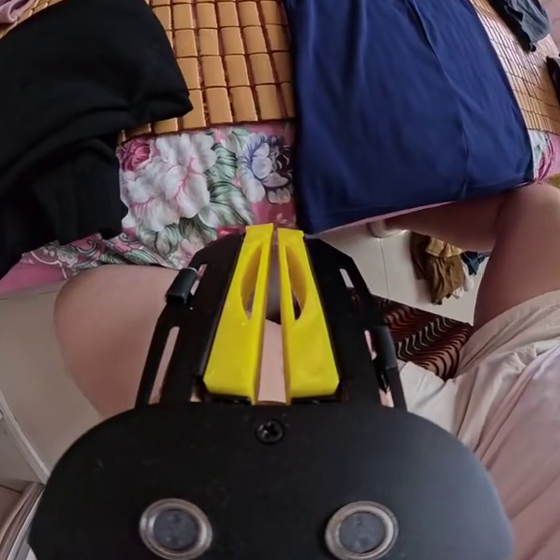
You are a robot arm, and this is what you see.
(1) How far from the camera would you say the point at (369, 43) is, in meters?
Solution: ~0.243 meters.
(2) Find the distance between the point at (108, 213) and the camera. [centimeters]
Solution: ~17.5 centimeters.
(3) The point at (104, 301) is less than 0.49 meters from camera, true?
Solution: Yes.
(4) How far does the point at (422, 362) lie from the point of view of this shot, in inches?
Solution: ~15.3 inches.
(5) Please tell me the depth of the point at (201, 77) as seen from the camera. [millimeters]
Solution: ~219 millimeters.
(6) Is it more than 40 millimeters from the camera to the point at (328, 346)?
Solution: Yes.
